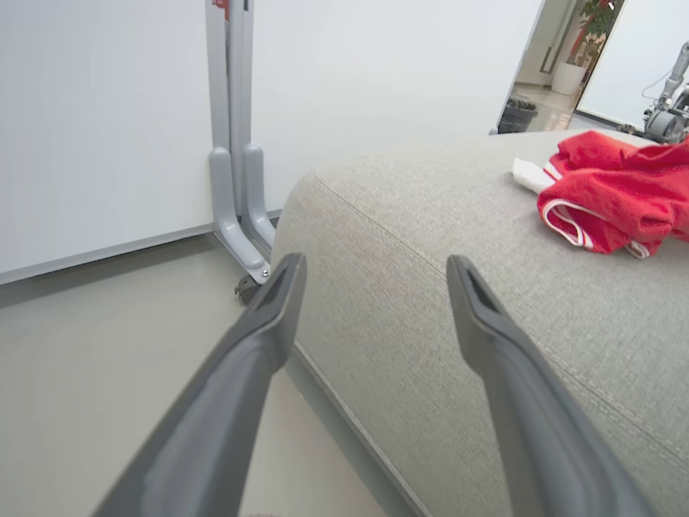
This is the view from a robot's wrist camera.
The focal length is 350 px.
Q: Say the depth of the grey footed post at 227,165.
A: That's 676 mm.
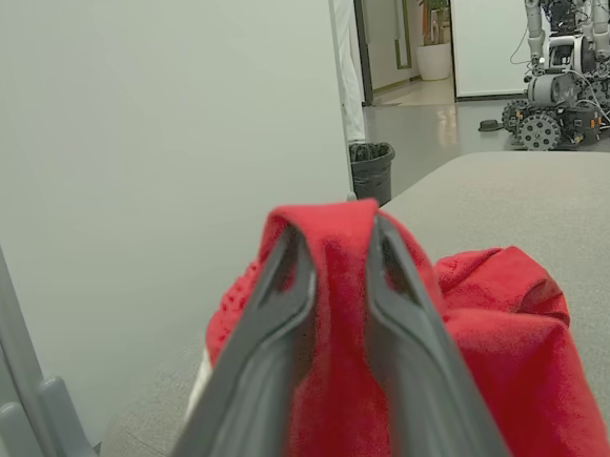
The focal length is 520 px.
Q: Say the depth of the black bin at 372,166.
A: That's 1611 mm.
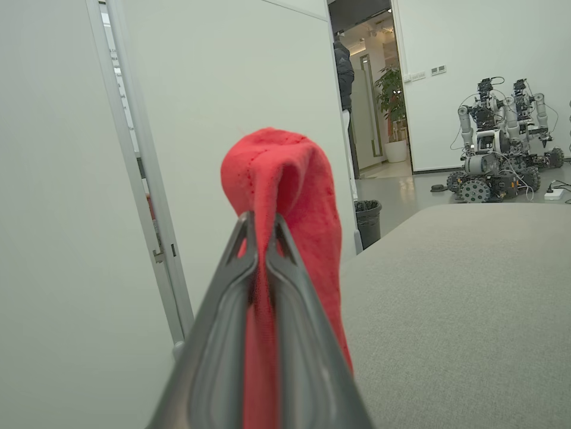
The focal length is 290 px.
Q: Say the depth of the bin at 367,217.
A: That's 1562 mm.
